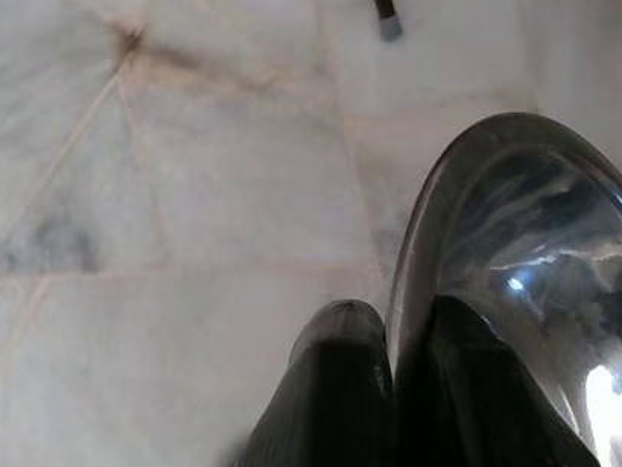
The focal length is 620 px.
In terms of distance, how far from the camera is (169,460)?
64.1 cm

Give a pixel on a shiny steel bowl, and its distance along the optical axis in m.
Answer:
(586, 371), 0.187 m

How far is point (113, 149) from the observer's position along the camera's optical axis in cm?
70.2

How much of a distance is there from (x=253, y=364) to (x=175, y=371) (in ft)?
0.271

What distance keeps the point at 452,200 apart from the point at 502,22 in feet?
2.634

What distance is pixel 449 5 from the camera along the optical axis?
0.821m

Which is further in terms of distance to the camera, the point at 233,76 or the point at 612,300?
the point at 233,76

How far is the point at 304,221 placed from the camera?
71.3 centimetres

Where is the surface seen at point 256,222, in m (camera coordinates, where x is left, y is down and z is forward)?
(0.061, -0.011, 0.705)

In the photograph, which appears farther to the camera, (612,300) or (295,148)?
(295,148)

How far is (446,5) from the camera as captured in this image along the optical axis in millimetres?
820

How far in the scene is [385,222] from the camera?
2.389 ft

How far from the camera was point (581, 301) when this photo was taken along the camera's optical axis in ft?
0.603

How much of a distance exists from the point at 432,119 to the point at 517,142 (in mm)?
660

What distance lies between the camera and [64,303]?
66.3 cm

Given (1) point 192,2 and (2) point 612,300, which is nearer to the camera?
(2) point 612,300

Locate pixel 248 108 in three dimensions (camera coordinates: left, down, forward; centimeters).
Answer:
(7.1, -14.3, 73.3)

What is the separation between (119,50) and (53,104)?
3.73 inches
